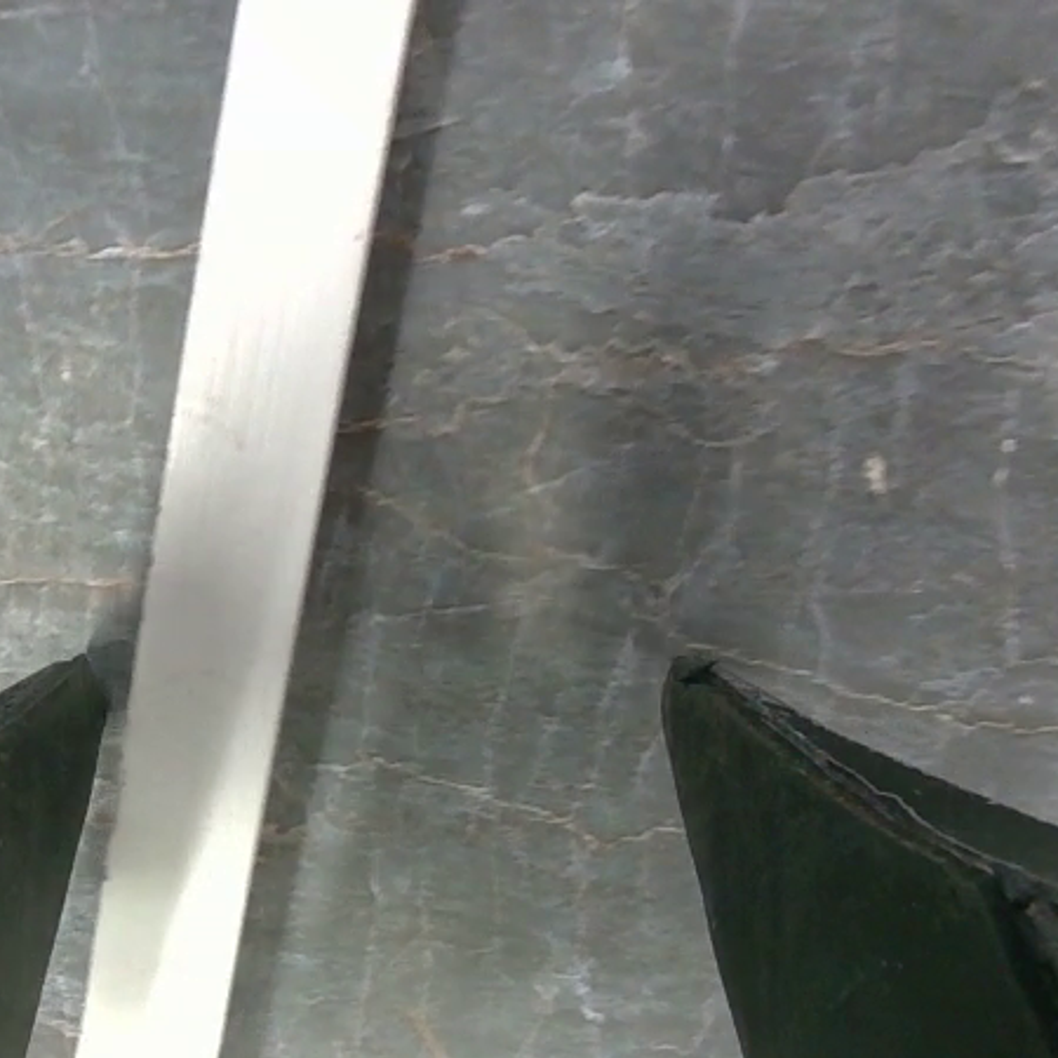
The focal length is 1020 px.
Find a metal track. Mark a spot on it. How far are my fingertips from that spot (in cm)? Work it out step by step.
Where the fingertips would meet: pixel (378, 682), depth ~ 15.0 cm
Metal track: pixel (316, 52), depth ~ 13.9 cm
Forward = object depth - fingertip depth = 13.9 - 15.0 = -1.1 cm
Right of the fingertips ~ -0.8 cm
Down from the fingertips ~ -8.7 cm
Distance = sqrt(forward**2 + right**2 + down**2) = sqrt((-1.1)**2 + (-0.8)**2 + (-8.7)**2) = 8.8 cm
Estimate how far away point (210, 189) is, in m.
0.142
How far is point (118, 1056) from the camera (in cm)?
16.5
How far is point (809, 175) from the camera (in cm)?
14.4
